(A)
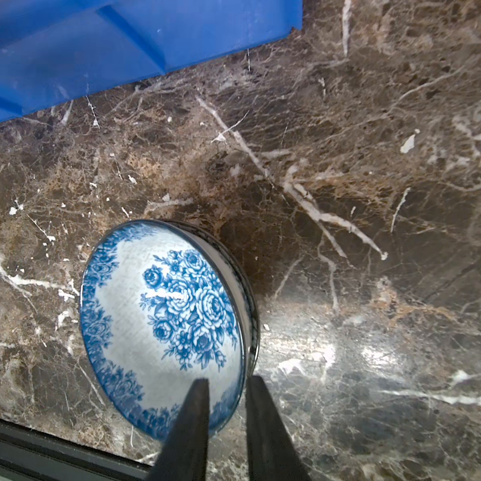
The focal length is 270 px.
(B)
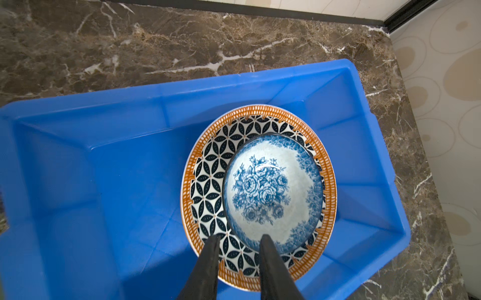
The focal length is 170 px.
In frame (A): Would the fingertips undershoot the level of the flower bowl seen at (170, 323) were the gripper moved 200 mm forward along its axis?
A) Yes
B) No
B
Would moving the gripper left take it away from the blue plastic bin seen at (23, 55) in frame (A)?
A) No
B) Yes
A
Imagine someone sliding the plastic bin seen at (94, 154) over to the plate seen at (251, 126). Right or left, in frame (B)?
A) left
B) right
B
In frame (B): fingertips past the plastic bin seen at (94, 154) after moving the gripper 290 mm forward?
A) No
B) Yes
B
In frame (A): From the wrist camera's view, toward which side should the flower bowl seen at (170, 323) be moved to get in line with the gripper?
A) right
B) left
A
